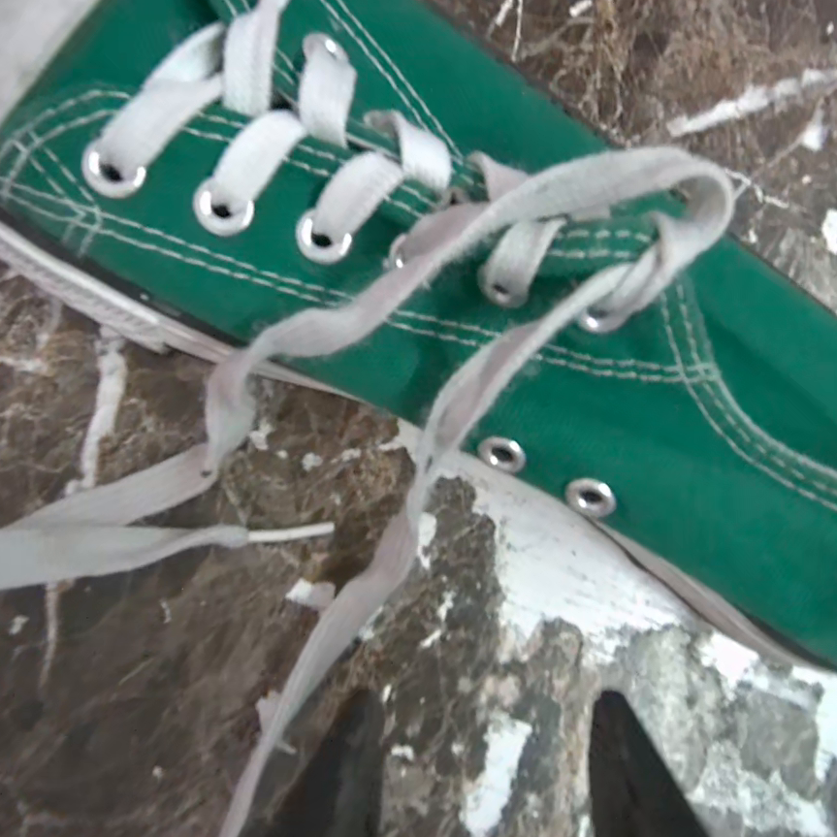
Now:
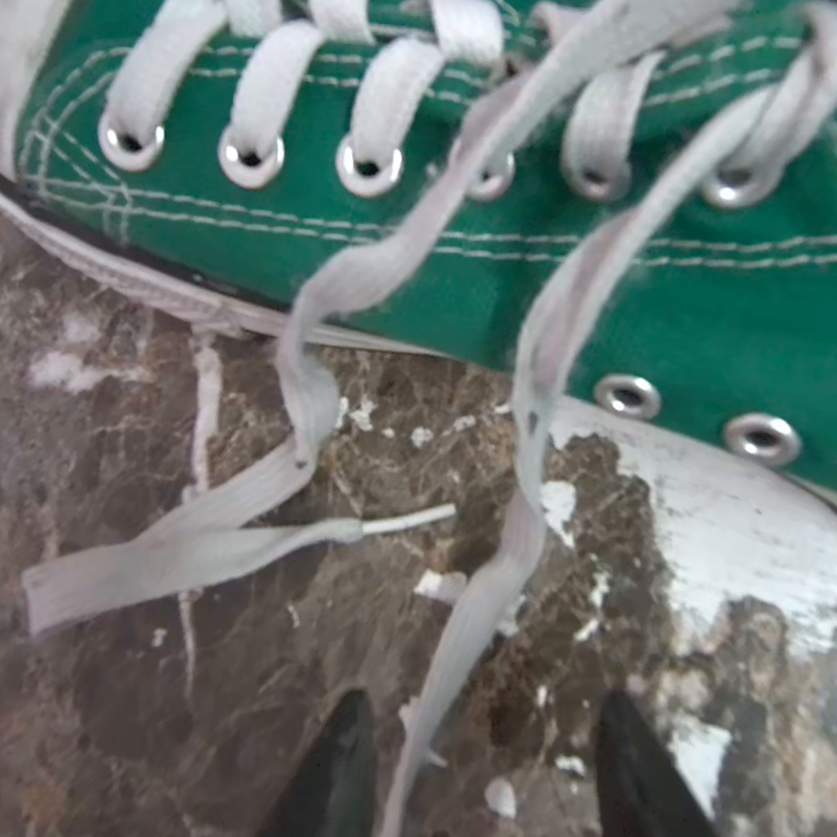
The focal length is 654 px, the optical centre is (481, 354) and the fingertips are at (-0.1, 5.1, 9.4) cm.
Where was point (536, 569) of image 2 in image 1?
[399, 585]
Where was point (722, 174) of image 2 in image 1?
[591, 311]
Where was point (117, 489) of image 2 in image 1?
out of view
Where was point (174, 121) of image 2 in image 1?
[158, 165]
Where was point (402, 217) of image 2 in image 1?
[354, 291]
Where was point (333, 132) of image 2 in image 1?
[298, 206]
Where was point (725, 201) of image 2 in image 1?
[590, 327]
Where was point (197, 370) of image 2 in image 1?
[100, 372]
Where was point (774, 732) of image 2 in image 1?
[564, 727]
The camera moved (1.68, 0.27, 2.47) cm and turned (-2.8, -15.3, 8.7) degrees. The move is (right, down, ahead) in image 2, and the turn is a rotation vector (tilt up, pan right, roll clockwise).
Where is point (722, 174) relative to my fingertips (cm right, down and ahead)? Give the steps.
In image 1: (591, 311)
Lens distortion: small, but non-square pixels can throw off triangulation
Depth by eye ≈ 7.9 cm
Right of the camera = (x - centre x) · depth / focal length = (722 - 481) · 7.9 / 654 = 2.9 cm
Down from the camera = (y - centre y) · depth / focal length = (174 - 354) · 7.9 / 654 = -2.2 cm
Offset = (right, down, depth) - fingertips = (2.9, -2.2, 7.9) - (-0.1, 5.1, 9.4) = (3.0, -7.3, -1.5) cm
Would the fingertips close on that exact spot? no
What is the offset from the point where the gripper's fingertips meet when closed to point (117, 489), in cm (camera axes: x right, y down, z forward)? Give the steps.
In image 1: out of view, so can't triangulate
Depth by eye ≈ 13.6 cm
Right of the camera ≈ -7.6 cm
Down from the camera ≈ 2.6 cm
Offset = (right, down, depth) - fingertips = (-7.6, 2.6, 13.6) - (-0.1, 5.1, 9.4) = (-7.5, -2.5, 4.2) cm
Would the fingertips close on that exact spot? no
